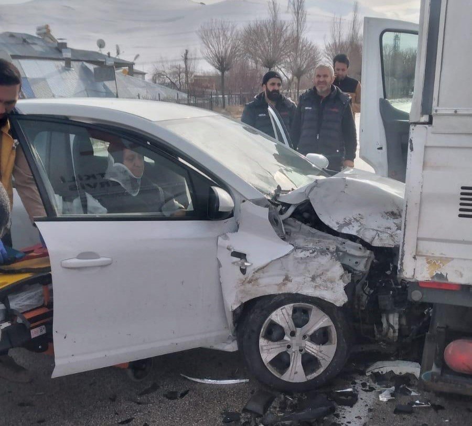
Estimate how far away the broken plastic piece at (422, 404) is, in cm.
274.6
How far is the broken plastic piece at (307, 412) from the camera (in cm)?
265.0
